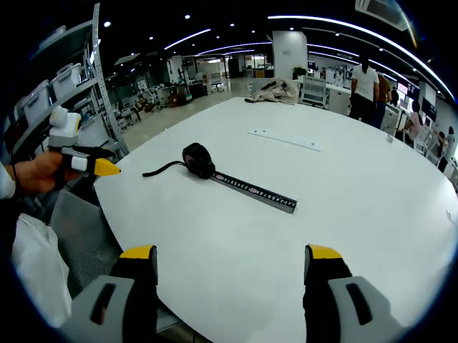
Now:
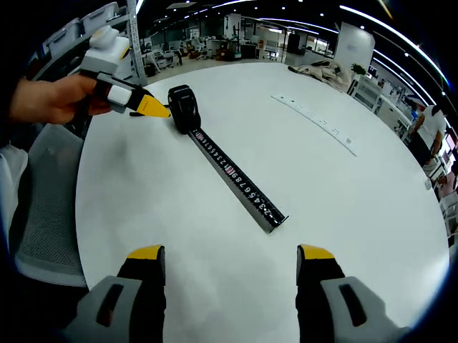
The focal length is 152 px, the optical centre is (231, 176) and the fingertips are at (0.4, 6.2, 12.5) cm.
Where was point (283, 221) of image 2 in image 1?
[296, 203]
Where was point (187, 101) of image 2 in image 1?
[203, 155]
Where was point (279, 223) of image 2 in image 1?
[295, 205]
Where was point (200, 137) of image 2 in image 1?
[220, 178]
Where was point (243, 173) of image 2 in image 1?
[262, 188]
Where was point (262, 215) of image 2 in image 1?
[285, 205]
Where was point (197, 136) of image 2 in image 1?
[217, 177]
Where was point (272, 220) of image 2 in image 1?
[291, 205]
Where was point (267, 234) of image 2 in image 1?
[290, 214]
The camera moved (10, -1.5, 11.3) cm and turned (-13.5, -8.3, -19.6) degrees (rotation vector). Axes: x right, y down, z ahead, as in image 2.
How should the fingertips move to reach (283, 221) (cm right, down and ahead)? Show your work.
Same point in image 1: (296, 203)
Lens distortion: too large to triangulate
Depth ≈ 17.0 cm
Right of the camera ≈ 6.2 cm
Down from the camera ≈ 5.4 cm
Offset = (right, down, depth) - fingertips = (6.2, 5.4, 17.0) - (0.4, 6.2, 12.5) = (5.8, -0.8, 4.5) cm
Between the fingers? no
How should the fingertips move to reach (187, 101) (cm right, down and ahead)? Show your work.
Same point in image 1: (203, 155)
Lens distortion: too large to triangulate
Depth ≈ 24.2 cm
Right of the camera ≈ -8.0 cm
Down from the camera ≈ -13.6 cm
Offset = (right, down, depth) - fingertips = (-8.0, -13.6, 24.2) - (0.4, 6.2, 12.5) = (-8.4, -19.8, 11.7) cm
Between the fingers? no
